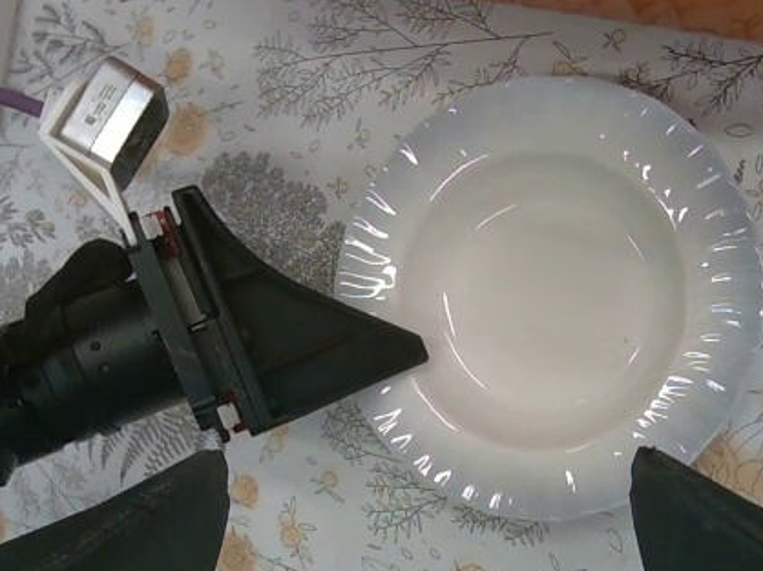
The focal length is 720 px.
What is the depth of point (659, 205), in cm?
28.0
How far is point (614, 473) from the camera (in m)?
0.286
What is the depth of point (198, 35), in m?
0.412
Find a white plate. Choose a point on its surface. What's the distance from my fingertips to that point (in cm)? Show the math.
Where the fingertips would meet: at (428, 465), depth: about 14.9 cm
White plate: at (553, 228), depth: about 31.6 cm
Ahead = object depth - fingertip depth = 31.6 - 14.9 = 16.7 cm
Right of the fingertips: about 5.4 cm
Down from the fingertips: about -8.3 cm
Straight-line distance = sqrt(ahead^2 + right^2 + down^2) = sqrt(16.7^2 + 5.4^2 + (-8.3)^2) = 19.4 cm
